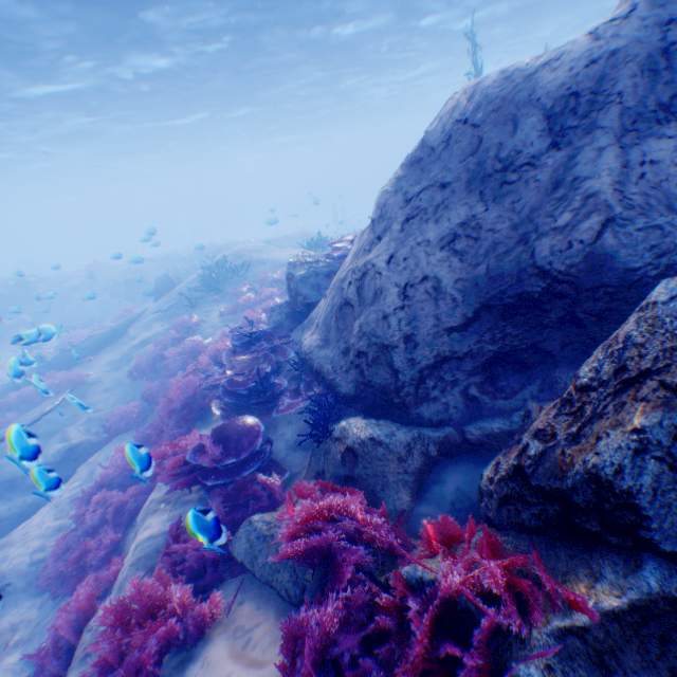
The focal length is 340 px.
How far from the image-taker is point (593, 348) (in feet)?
12.4

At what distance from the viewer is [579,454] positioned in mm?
2291

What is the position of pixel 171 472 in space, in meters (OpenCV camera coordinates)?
(-2.51, 2.01, 5.09)

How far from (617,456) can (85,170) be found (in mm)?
55210

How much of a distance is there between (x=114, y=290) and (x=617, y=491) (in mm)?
30082

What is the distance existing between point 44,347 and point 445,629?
1019 inches

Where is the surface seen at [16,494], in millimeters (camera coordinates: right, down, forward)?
(-9285, 4498, 9758)

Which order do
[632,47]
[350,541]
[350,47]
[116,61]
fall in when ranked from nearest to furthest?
[350,541] < [632,47] < [116,61] < [350,47]

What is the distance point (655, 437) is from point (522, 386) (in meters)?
2.37

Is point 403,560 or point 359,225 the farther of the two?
point 359,225

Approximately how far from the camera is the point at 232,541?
164 inches

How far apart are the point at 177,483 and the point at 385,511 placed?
10.3 ft

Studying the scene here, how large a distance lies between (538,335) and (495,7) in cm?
2536

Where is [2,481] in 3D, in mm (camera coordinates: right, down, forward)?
(-9953, 4248, 10031)

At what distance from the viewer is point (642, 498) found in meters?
1.98

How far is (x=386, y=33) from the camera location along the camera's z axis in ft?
65.0

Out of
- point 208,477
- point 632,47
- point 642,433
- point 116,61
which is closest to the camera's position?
point 642,433

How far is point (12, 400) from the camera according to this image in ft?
42.2

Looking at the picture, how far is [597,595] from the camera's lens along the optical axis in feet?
6.73

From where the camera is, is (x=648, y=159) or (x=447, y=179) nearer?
(x=648, y=159)

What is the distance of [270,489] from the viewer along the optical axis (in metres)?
4.93

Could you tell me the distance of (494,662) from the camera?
204cm

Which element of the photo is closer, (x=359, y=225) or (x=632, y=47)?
(x=632, y=47)
